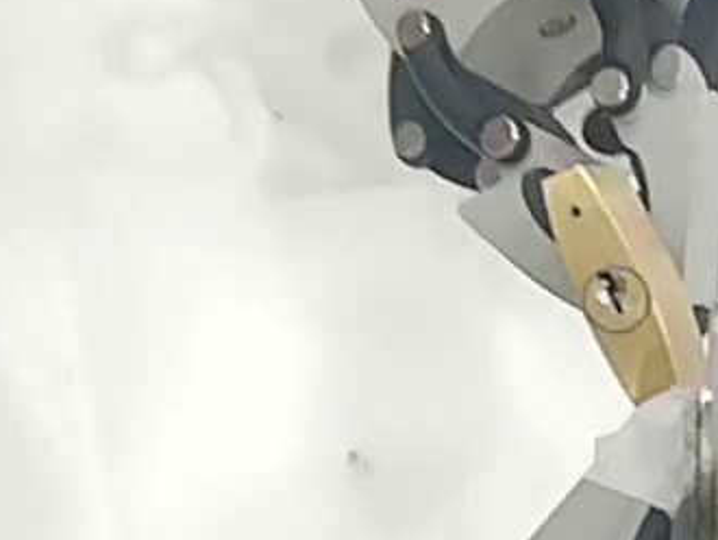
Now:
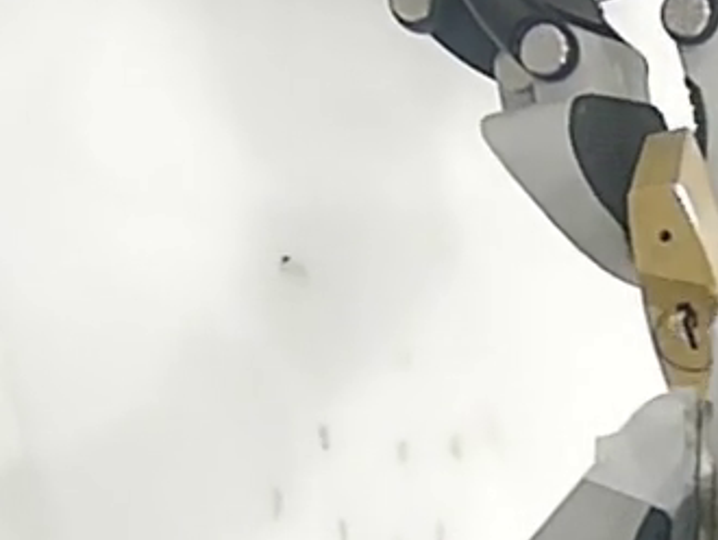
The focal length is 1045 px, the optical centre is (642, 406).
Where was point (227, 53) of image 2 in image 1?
[304, 284]
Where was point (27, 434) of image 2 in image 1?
out of view
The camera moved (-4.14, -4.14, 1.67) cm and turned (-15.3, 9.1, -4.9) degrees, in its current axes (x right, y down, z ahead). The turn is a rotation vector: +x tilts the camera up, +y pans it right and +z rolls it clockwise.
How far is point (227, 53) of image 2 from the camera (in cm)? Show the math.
In image 1: (304, 284)
Lens distortion: too large to triangulate
Estimated depth ≈ 28.0 cm
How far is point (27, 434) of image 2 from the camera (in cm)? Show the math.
In image 1: out of view, so can't triangulate
Estimated depth ≈ 27.0 cm
